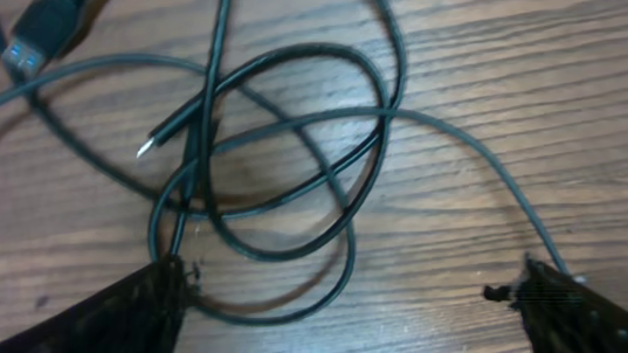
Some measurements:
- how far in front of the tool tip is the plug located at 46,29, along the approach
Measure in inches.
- 3.4 inches
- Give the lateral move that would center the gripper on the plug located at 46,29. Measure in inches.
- left 5.0 inches
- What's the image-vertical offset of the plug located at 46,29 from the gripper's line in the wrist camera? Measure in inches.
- up 1.8 inches
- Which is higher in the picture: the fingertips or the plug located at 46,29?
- the plug located at 46,29
